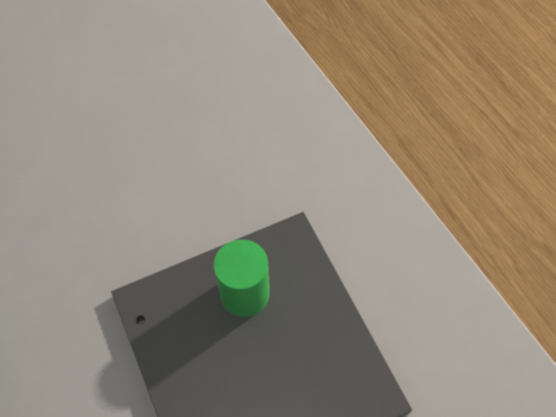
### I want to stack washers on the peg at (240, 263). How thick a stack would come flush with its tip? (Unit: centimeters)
4.8

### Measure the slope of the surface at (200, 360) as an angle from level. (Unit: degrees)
0

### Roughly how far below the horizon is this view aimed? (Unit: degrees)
61

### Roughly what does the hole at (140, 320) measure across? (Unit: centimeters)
0.7

